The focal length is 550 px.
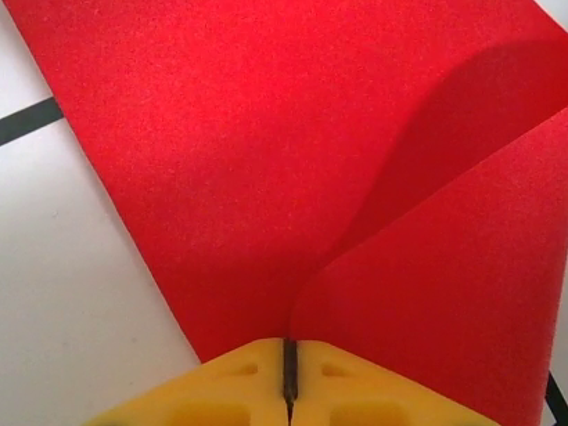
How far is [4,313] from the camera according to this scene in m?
0.087

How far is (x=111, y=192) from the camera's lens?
9.1 centimetres

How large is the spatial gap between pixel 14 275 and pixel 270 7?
0.064m

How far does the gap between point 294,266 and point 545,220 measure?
0.053m

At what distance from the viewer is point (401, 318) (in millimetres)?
102

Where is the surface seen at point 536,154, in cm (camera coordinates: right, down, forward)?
(5.2, -1.2, 11.1)

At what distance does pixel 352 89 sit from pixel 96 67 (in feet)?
0.152

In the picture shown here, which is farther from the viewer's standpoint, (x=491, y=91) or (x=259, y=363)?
(x=491, y=91)

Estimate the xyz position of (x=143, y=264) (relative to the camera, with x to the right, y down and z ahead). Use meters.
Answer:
(-0.024, 0.009, 0.093)

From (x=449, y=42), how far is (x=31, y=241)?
87mm

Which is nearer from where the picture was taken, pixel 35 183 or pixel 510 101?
pixel 35 183

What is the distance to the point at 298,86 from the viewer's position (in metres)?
0.100

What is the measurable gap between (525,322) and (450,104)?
45mm

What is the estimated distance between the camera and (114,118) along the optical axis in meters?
0.092

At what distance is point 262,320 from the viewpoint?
0.318ft

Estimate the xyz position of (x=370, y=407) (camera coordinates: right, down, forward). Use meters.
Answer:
(0.011, 0.025, 0.073)

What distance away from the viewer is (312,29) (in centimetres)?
10.1

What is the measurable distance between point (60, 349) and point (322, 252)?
0.046 meters

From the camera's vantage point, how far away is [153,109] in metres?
0.093

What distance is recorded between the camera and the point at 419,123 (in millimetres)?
106

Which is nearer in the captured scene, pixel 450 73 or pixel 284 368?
pixel 284 368
